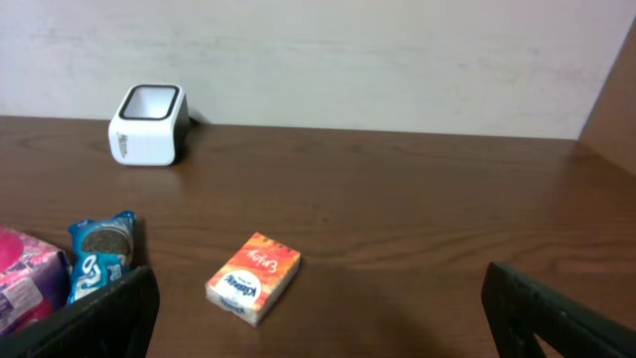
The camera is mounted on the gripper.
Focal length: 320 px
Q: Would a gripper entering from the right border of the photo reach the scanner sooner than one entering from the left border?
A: No
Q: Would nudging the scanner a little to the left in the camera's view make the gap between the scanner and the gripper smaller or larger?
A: Larger
